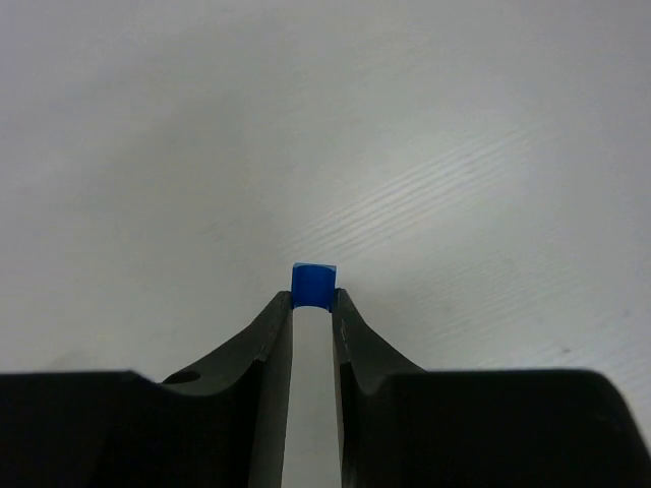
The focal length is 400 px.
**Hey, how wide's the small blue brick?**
1.5 cm

